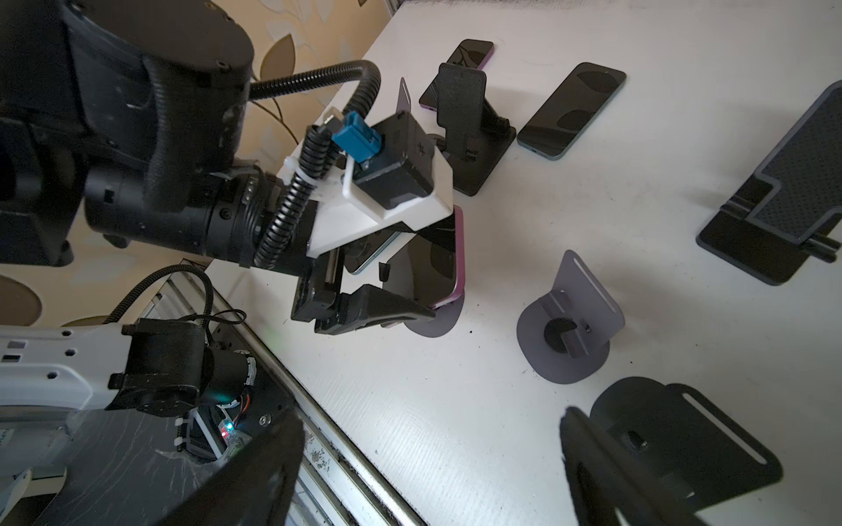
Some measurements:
1. how far left-right is the phone stand at column 475, row 117 relative to the hand
In mm, please. Positive means left.
-53
2. vertical gripper-frame offset to the phone stand at column 475, row 117? In mm, please. Count down as positive.
-69
3. If the gripper moves 200 mm in the direction it points, is it still short of the phone stand at column 475, row 117, or not? (Y/N)
Y
